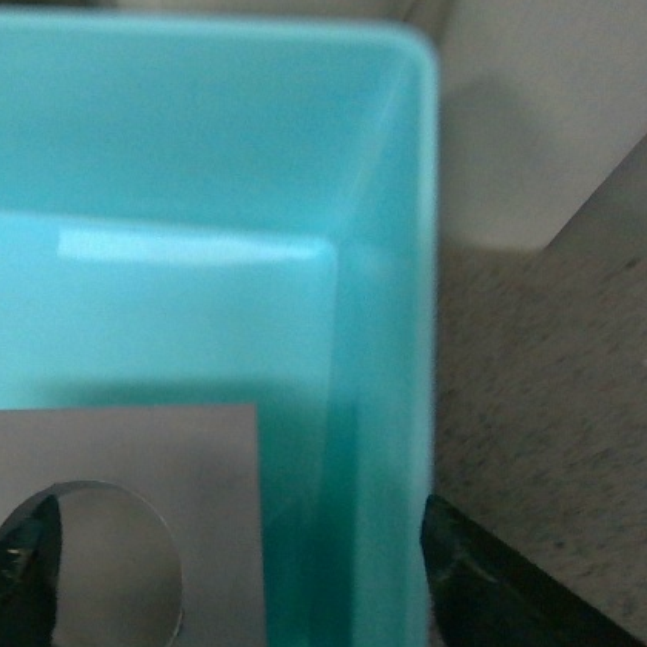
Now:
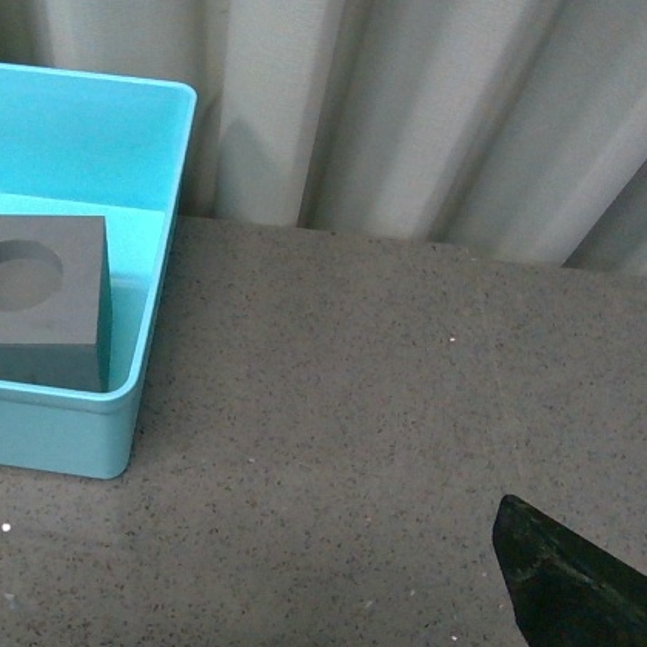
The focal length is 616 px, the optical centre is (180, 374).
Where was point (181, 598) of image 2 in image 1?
out of view
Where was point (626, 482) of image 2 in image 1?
out of view
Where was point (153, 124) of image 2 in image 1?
[327, 112]
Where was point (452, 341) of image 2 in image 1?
out of view
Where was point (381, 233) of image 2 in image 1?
out of view
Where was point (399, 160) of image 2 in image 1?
out of view
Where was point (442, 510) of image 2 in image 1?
out of view
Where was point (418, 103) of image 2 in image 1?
out of view
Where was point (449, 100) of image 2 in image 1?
out of view
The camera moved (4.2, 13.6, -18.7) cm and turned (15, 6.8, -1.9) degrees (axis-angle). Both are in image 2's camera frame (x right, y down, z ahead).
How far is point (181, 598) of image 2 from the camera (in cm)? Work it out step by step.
Match in image 1: out of view, so can't triangulate
Depth by eye ≈ 30.2 cm
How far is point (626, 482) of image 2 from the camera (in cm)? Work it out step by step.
Match in image 1: out of view, so can't triangulate
Depth by eye ≈ 34.8 cm
